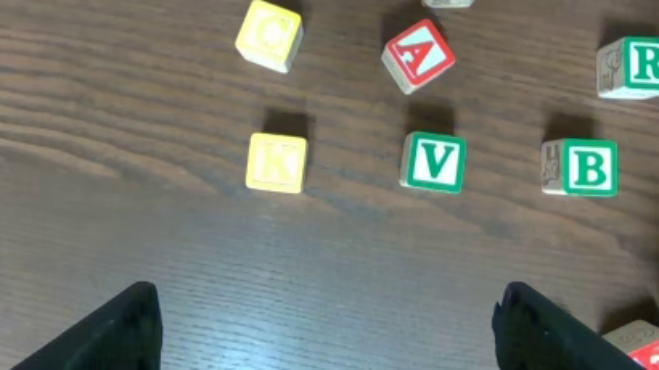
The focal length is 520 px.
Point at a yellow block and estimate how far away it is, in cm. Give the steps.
Location: (275, 174)
Endpoints: (273, 191), (280, 135)
Apparent size = √((280 - 273)² + (191 - 135)²) = 56 px
Real size ≈ 3.0 cm
Distance = focal length · real size / apparent size = 520 · 3.0 / 56 = 27.9 cm
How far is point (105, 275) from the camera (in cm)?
30.9
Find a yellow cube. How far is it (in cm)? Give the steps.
Location: (272, 32)
Endpoints: (241, 26), (297, 46)
Apparent size = √((297 - 241)² + (46 - 26)²) = 59 px
Real size ≈ 3.3 cm
Distance = focal length · real size / apparent size = 520 · 3.3 / 59 = 29.1 cm
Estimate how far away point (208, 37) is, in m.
0.32
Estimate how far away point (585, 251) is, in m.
0.31
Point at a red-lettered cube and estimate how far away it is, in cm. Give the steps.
Location: (418, 57)
Endpoints: (402, 33), (433, 80)
Apparent size = √((433 - 402)² + (80 - 33)²) = 56 px
Real size ≈ 3.1 cm
Distance = focal length · real size / apparent size = 520 · 3.1 / 56 = 28.8 cm
